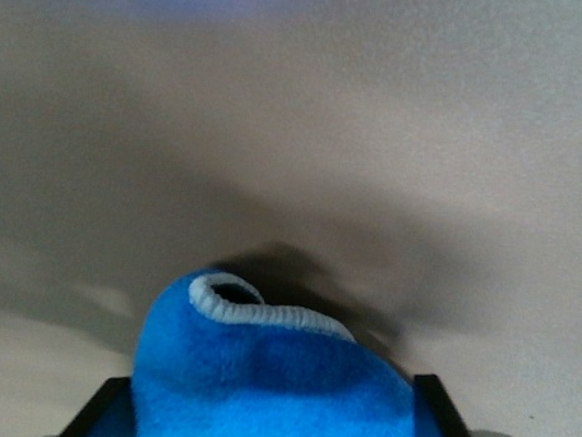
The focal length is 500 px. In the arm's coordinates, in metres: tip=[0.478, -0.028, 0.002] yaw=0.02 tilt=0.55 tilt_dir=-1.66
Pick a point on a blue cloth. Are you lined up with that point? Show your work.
Blue cloth: pixel (263, 409)
Spot straight below the gripper: (275, 383)
Gap right in the picture: about 0.000 m
Gap up in the picture: about 0.023 m (measured parallel to the ground, though from here the point appears below the landing spot)
Picture right, in the arm's axes = (cos(yaw), sin(yaw)) = (cos(0.02), sin(0.02)) = (1.000, 0.020)
Picture up, in the arm's axes = (-sin(yaw), cos(yaw)) = (-0.020, 1.000)
Move = gap right * picture right + gap up * picture up = 0.000 * (1.000, 0.020) + 0.023 * (-0.020, 1.000) = (0.000, 0.023) m
Goal = tip + move = (0.478, -0.028) + (0.000, 0.023) = (0.478, -0.005) m
Distance to move = sqrt(0.000^2 + 0.023^2) = 0.023 m
Lined up (within 0.02 m)? 0.023 >= 0.02, so no
